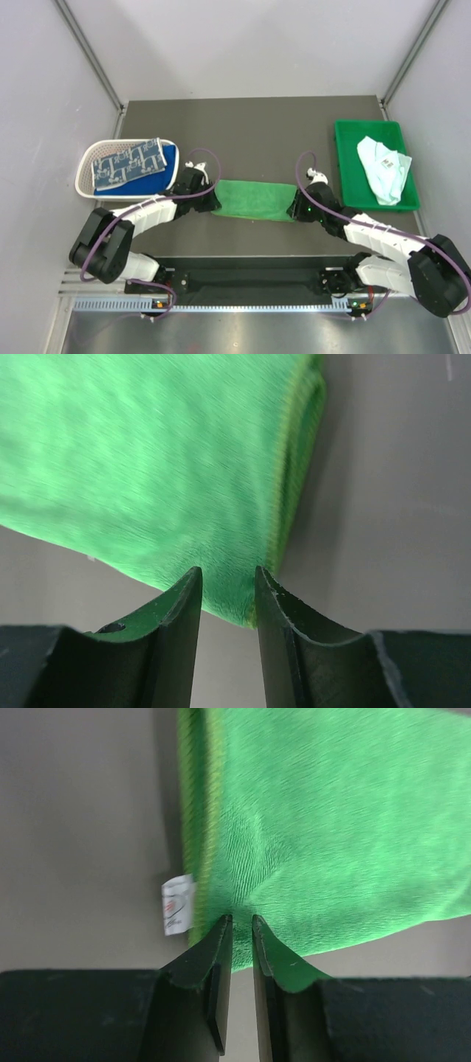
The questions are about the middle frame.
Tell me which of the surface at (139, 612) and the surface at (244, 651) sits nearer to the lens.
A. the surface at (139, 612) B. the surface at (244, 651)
A
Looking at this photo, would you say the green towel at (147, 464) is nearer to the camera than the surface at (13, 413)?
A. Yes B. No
A
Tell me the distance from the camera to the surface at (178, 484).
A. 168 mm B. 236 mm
A
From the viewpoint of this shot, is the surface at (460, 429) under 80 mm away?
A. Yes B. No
B
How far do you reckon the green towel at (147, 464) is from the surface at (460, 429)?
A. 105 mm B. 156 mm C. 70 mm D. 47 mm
B
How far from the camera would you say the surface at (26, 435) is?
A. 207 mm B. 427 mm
A
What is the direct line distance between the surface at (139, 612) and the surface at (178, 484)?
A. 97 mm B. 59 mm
A
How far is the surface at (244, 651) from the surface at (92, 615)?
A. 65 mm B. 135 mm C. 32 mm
B
